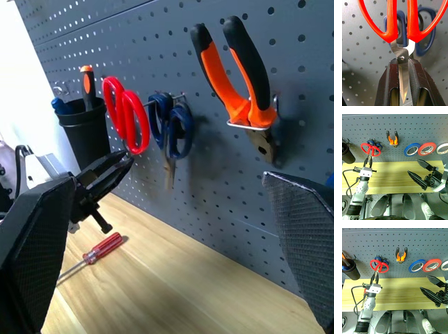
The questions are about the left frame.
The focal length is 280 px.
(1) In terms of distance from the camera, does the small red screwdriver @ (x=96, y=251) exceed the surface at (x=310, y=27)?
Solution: yes
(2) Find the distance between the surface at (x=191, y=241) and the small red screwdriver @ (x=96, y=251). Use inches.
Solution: approximately 7.4 inches
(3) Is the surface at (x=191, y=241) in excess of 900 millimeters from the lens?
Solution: no
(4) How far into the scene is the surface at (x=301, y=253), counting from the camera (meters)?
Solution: approximately 0.085 meters
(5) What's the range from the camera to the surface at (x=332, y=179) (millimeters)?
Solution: approximately 236 millimeters
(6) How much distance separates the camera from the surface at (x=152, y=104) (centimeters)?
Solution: approximately 33.7 centimeters
